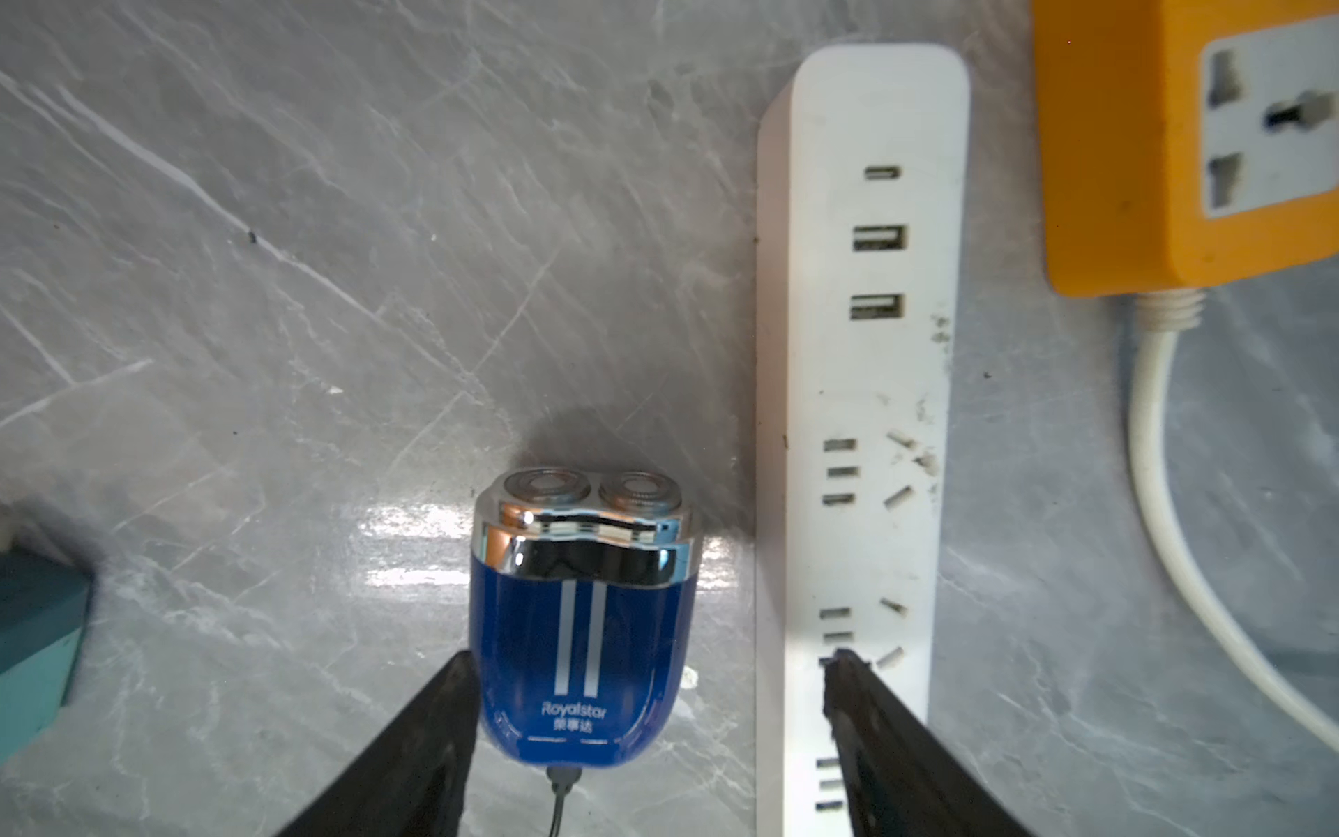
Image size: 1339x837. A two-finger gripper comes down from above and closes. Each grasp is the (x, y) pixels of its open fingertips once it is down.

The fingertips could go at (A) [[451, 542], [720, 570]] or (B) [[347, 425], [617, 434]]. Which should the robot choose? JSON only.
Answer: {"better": "A", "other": "slips"}

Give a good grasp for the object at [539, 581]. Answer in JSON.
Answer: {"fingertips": [[453, 582], [723, 582]]}

